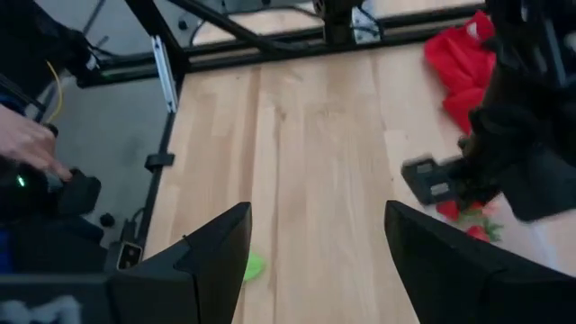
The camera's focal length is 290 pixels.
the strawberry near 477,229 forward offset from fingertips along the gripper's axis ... 23.9 centimetres
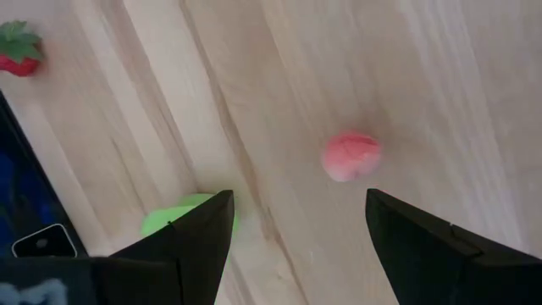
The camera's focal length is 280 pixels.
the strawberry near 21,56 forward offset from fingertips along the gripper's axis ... 13.7 centimetres
